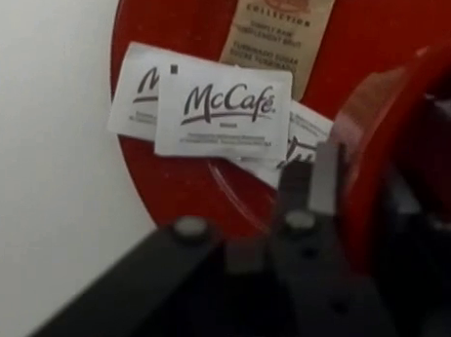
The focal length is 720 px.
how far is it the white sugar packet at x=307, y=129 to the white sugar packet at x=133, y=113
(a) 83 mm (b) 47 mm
(a)
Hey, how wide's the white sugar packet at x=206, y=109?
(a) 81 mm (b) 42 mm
(b)
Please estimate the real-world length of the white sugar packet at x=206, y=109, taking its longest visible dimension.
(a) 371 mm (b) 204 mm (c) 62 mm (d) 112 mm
(c)
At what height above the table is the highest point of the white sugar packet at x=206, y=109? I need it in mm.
24 mm
